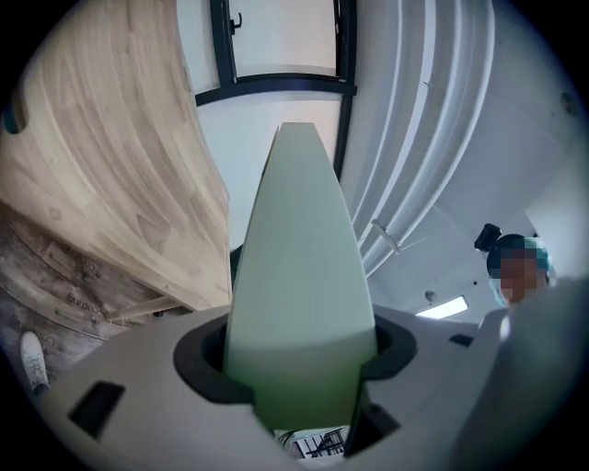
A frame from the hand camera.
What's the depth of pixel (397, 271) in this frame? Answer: Roughly 2.425 meters.
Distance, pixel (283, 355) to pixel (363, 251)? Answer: Straight line: 1.755 meters.
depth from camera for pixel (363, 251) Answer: 1.600 meters from the camera.
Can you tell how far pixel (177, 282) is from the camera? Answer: It's roughly 0.216 meters from the lens.
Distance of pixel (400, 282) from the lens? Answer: It's 2.384 meters away.
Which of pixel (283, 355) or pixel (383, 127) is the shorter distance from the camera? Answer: Pixel (283, 355) is closer to the camera.
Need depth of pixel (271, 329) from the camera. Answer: 0.065 meters or so.
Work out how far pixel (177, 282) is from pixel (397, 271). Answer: About 3.246 meters, straight-line.
